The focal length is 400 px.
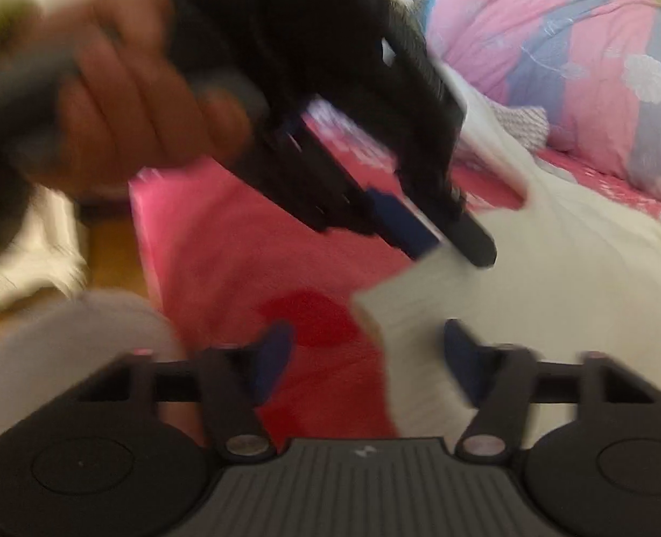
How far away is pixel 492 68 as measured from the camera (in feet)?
2.366

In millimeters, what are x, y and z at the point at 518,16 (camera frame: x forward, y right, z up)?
(648, 381, 515)

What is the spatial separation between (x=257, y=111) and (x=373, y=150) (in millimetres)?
348

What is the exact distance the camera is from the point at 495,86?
74.5 centimetres

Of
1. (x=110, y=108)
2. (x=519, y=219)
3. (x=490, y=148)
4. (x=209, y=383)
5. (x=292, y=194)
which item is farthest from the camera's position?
(x=490, y=148)

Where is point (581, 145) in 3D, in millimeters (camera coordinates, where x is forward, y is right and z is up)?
(719, 535, 257)

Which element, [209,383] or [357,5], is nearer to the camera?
[209,383]

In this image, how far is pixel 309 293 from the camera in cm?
23.8

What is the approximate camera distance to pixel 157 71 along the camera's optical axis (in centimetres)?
10.9

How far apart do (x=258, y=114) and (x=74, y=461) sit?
0.421 feet

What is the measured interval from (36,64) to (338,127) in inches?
17.00

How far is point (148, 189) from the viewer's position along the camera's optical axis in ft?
1.216

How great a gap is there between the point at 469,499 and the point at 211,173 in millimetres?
351

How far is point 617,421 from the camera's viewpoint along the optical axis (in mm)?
56

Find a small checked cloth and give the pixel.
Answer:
(522, 124)

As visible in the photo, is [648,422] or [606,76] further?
[606,76]

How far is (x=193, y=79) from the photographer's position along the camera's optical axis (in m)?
0.122

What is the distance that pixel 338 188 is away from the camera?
0.606 ft
